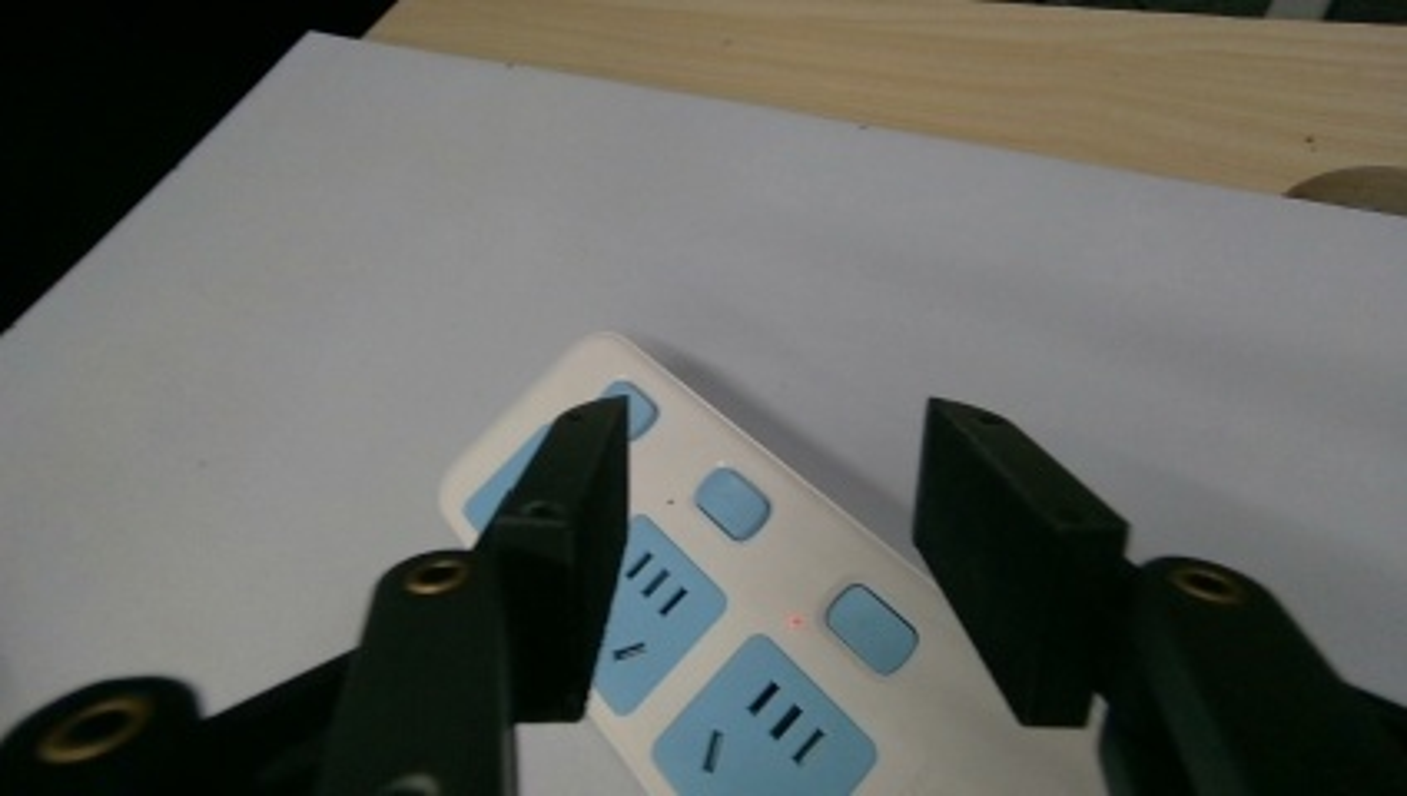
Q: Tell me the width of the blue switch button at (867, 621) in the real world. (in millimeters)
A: 11 millimeters
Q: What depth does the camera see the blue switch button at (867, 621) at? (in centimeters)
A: 14.5 centimeters
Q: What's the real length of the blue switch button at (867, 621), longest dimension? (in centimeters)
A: 1.8 centimeters
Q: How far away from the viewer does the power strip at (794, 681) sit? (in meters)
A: 0.144 meters
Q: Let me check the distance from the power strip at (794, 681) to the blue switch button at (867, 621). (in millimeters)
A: 19 millimeters
